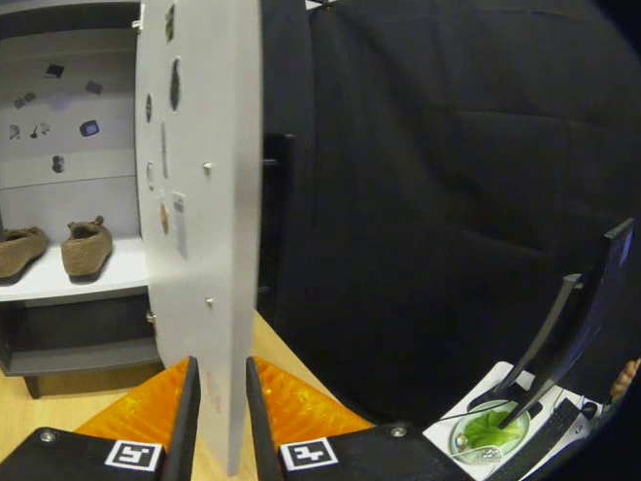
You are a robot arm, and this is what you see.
Operator: How far is pixel (x=471, y=250) from me, looking through this camera in millimeters?
Robot: Pixel (x=471, y=250) is at a depth of 863 mm.
Operator: If I'm looking through this camera, how far away is pixel (x=368, y=316) in millimeters?
Robot: Measured from the camera, pixel (x=368, y=316) is 1146 mm away.
Operator: Is pixel (x=161, y=429) in excess of 160 mm from the lens? (Y/N)
Robot: N
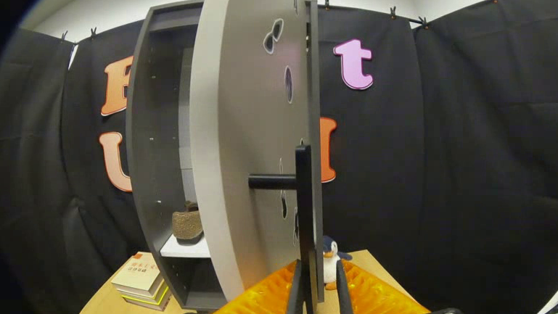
Operator: How far is the brown woven shoe at (x=186, y=223) from me, looking through this camera in millimeters?
Robot: The brown woven shoe at (x=186, y=223) is at a depth of 462 mm.
Operator: If I'm looking through this camera, how far away is the dark grey open-fronted shoe cabinet at (x=145, y=154) in millimeters?
Robot: Measured from the camera, the dark grey open-fronted shoe cabinet at (x=145, y=154) is 455 mm away.
Operator: Is pixel (x=138, y=112) in excess of 200 mm from the lens? (Y/N)
Robot: Y
